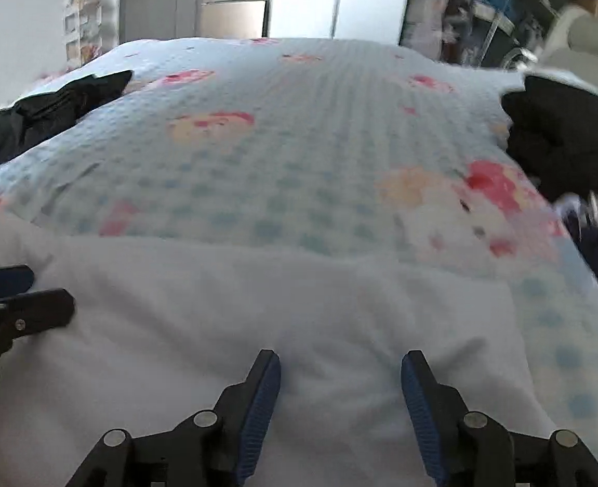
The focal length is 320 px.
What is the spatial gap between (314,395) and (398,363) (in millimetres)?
35

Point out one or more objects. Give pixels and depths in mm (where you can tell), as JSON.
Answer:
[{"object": "black garment", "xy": [29, 115]}, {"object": "white garment", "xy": [246, 312], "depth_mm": 131}]

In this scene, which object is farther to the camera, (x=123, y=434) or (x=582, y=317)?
(x=582, y=317)

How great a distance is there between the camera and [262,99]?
17.45 inches

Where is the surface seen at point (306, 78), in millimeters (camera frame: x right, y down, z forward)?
(7, -335, 586)

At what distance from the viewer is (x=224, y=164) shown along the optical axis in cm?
26.6

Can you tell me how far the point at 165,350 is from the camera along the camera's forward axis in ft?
0.40

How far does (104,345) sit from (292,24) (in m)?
2.07

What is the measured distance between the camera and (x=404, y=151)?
31.9 centimetres

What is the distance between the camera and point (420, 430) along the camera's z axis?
78 millimetres

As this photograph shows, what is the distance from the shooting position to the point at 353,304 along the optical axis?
13.1 cm

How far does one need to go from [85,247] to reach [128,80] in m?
0.53

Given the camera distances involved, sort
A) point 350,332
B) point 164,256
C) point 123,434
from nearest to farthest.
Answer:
point 123,434 < point 350,332 < point 164,256

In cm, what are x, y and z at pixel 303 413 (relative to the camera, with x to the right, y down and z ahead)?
(0.0, 6.0, 10.2)

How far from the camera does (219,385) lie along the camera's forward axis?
111mm

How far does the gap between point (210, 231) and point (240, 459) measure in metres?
0.15

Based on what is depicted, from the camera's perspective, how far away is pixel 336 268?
143mm

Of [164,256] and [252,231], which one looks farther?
[252,231]
